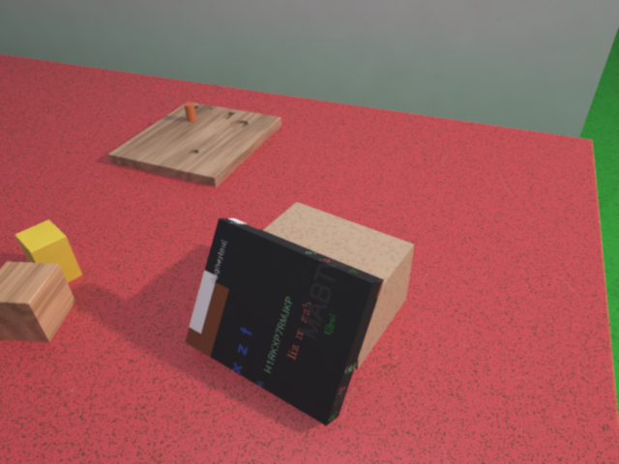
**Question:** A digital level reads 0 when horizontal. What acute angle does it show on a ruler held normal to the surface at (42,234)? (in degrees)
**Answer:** 90 deg.

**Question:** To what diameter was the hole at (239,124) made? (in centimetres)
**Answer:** 2.0 centimetres.

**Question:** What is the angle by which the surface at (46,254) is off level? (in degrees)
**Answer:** 90 deg.

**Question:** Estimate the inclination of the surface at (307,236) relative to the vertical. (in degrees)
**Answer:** 90 deg.

